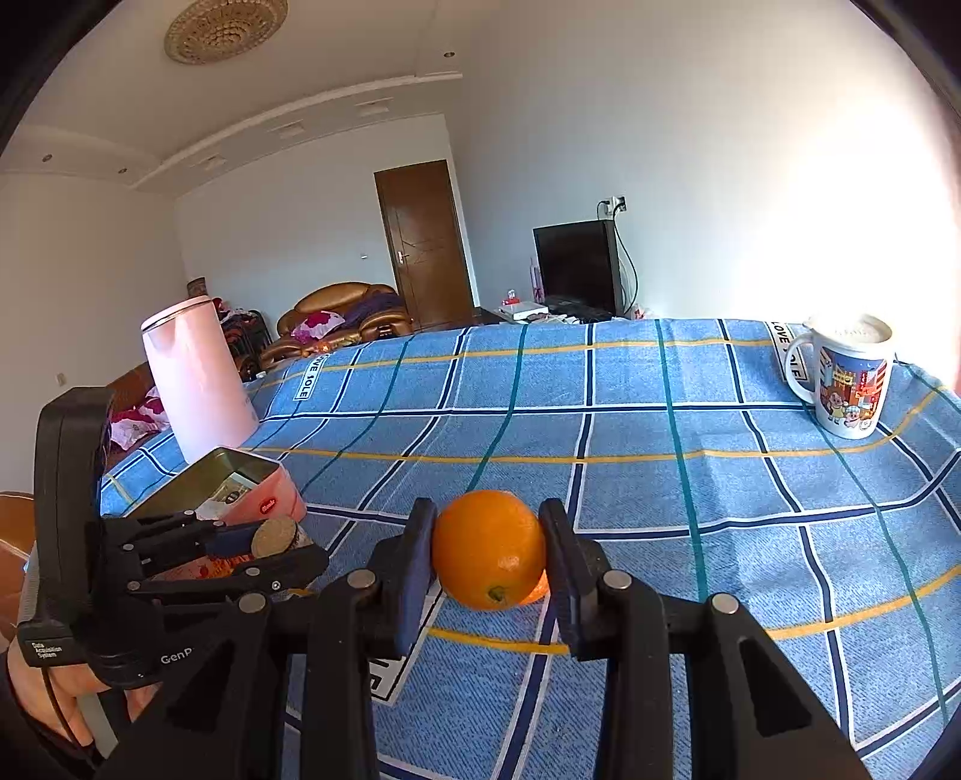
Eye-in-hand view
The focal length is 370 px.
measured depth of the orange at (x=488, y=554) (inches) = 3.6
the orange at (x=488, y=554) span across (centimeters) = 3.2
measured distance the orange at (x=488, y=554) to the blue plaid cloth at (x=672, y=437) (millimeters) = 241
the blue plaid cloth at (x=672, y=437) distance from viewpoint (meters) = 0.276
